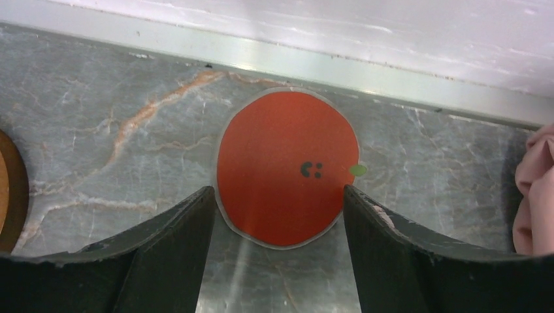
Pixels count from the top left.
remaining stroke from fingertips to the red coaster near x=289, y=152 (centimetres): 2.0
distance, fingertips to the ringed brown coaster near x=14, y=180 (centimetres): 13.6
fingertip-to-pink cloth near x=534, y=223 distance (centimetres): 12.1
the red coaster near x=289, y=152 left-right offset from the fingertips (centimetres): 0.7 to the right
